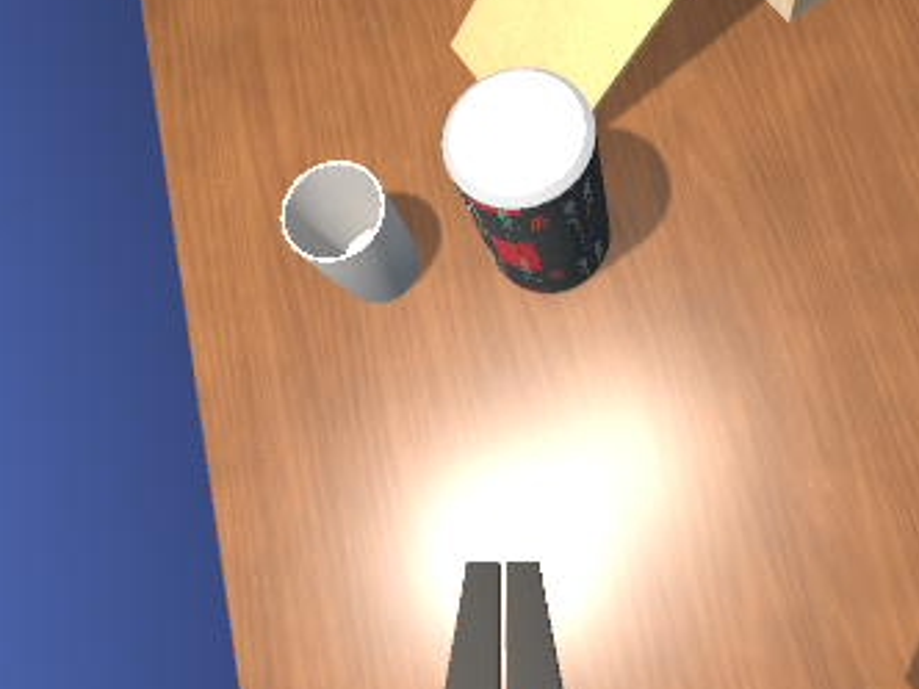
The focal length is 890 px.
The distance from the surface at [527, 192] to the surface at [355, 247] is 17 centimeters.
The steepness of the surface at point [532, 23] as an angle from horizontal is 42 deg.
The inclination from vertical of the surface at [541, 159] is 90 deg.
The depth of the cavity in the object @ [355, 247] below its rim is 8 centimeters.
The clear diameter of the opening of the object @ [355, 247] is 5 centimeters.
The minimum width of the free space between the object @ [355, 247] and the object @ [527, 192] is 4 centimeters.
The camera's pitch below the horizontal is 70 deg.
